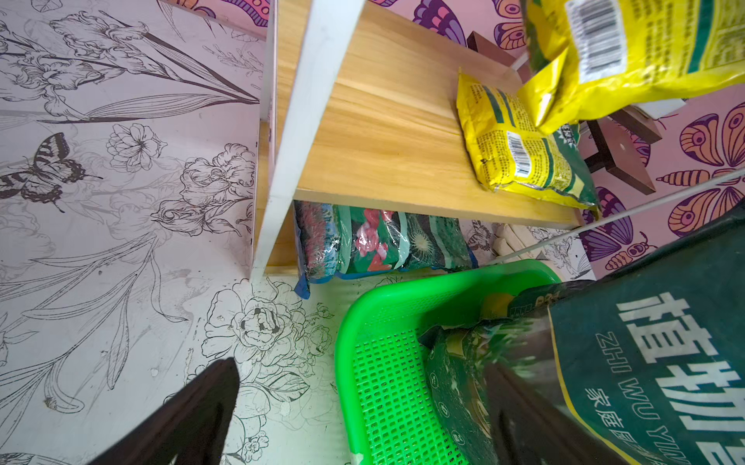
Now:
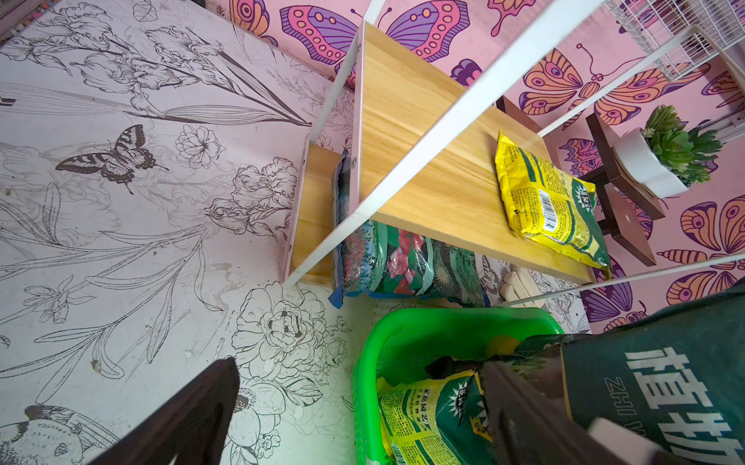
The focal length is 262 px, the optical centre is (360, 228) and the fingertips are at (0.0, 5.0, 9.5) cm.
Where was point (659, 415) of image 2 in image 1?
[656, 369]
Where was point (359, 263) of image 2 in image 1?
[321, 247]
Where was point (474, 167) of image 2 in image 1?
[431, 117]
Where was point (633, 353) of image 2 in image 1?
[625, 303]
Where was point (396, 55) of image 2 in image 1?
out of view
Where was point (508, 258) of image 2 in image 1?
[478, 216]
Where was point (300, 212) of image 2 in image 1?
[257, 201]
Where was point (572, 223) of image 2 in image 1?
[550, 163]
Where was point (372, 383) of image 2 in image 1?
[348, 371]
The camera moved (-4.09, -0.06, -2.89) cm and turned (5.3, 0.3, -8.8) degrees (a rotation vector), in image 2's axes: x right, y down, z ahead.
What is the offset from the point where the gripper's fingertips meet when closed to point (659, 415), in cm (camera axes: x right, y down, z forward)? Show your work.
Match in image 1: (656, 369)
Lens distortion: small, but non-square pixels can throw off triangulation
Depth by eye ≈ 18.3 cm
Right of the camera ≈ 20.9 cm
Down from the camera ≈ 12.3 cm
From the fingertips = (right, down, depth) - fingertips = (20.9, 12.3, 18.3) - (0.0, 5.0, 9.5) = (20.9, 7.3, 8.8) cm
Between the fingers? no
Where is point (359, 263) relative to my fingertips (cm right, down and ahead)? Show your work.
Match in image 1: (321, 247)
Lens distortion: small
Corrected for the turn = (321, 247) rotated by (-5.3, -0.3, 8.8) degrees = (315, 265)
Shift in x = 315 - 359 = -44 px
Pixels from centre = 315 - 360 = -45 px
Depth = (focal length · move right - pixels from centre · move ahead) / shift = (262 · (-4.09) - (-45) · (-2.89)) / (-44) = (-1071.58 - 130.05) / (-44) = -1201.63 / (-44) = 27.3 cm
Right of the camera = (x - centre x) · depth / focal length = (359 - 360) · 27.3 / 262 = -0.1 cm
Down from the camera = (y - centre y) · depth / focal length = (263 - 228) · 27.3 / 262 = 3.6 cm
From the fingertips = (right, down, depth) - fingertips = (-0.1, 3.6, 27.3) - (0.0, 5.0, 9.5) = (-0.1, -1.4, 17.8) cm
Between the fingers? no
